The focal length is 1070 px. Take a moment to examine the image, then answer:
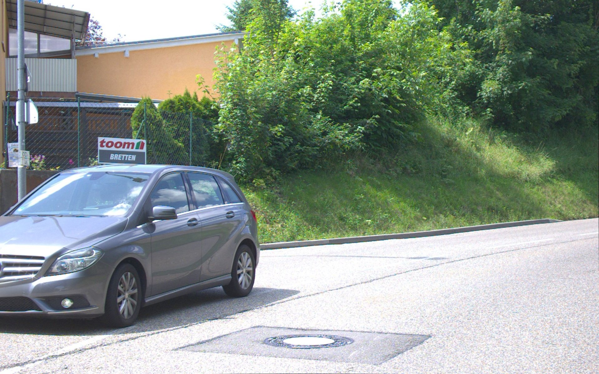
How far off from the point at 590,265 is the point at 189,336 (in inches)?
327

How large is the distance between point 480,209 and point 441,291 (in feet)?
53.5

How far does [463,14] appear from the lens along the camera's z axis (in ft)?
125

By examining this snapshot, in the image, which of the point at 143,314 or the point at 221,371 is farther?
the point at 143,314

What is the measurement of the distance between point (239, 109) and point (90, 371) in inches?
632

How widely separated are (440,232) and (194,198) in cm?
1326

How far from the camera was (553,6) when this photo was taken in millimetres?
39697

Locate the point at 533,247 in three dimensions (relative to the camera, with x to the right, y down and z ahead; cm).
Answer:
(428, 117, 1942)

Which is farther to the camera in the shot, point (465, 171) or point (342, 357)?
point (465, 171)

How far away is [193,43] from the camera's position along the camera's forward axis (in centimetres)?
3426

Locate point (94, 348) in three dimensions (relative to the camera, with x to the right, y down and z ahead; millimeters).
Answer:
(-1689, 1365, 8896)

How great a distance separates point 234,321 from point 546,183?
24.6 metres

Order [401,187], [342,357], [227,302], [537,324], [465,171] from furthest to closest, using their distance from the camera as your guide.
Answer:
1. [465,171]
2. [401,187]
3. [227,302]
4. [537,324]
5. [342,357]

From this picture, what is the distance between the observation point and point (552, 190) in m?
33.2

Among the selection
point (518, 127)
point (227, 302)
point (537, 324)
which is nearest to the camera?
point (537, 324)

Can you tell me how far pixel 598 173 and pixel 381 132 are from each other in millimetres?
11634

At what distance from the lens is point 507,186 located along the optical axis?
31743mm

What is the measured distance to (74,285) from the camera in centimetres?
985

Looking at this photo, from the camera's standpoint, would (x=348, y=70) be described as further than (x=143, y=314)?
Yes

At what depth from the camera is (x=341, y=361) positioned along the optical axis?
823 centimetres

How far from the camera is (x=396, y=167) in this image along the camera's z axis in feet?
93.5

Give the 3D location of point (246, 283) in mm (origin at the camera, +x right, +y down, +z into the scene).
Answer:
(-610, 1186, 12711)

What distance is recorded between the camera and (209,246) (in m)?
11.5
